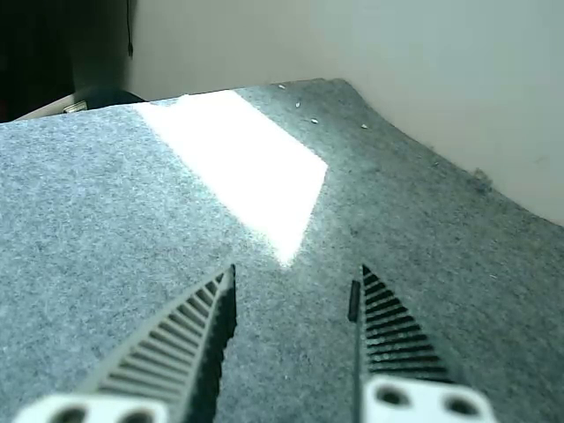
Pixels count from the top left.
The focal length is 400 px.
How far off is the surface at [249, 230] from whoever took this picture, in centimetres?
34 centimetres
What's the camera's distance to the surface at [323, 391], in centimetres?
24 centimetres
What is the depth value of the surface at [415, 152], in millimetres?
536 millimetres
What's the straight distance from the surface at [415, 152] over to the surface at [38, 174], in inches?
17 inches
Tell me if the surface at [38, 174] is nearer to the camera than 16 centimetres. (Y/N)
N
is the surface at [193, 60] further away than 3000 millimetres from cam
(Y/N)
N
